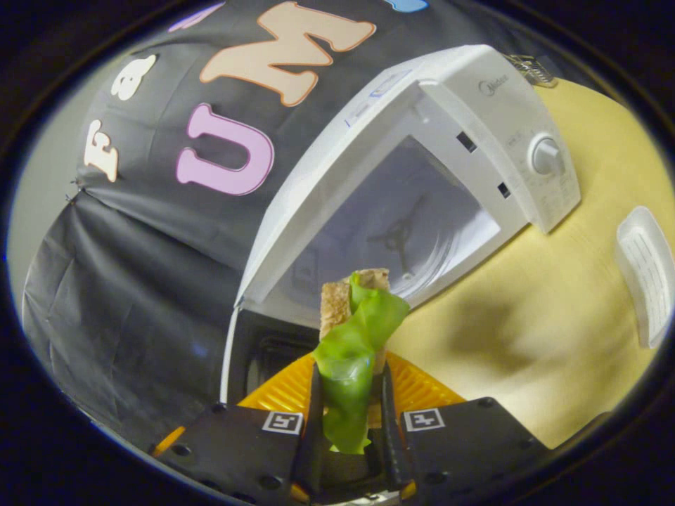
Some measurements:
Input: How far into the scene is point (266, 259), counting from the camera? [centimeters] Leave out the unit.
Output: 22.6
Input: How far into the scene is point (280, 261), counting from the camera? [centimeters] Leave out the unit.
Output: 22.9
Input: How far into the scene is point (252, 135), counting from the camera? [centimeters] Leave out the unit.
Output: 47.9
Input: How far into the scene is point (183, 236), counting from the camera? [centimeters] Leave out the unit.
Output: 68.8
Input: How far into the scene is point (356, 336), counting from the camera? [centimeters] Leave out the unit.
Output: 10.4
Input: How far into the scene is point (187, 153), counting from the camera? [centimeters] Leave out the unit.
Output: 48.0
